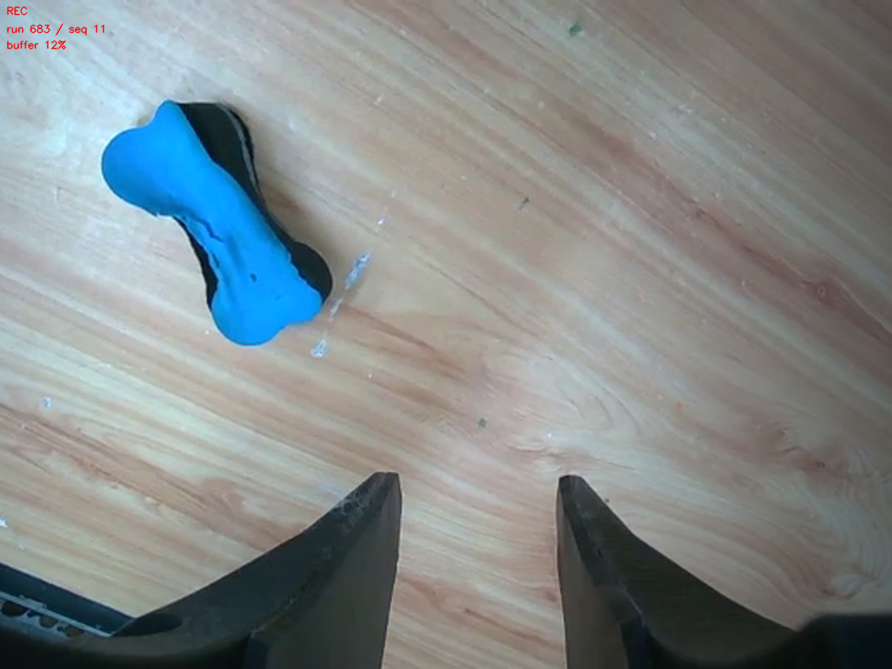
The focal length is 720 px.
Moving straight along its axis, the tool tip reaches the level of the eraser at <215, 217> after 97 millimetres.
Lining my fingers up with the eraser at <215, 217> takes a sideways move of 82 millimetres left.
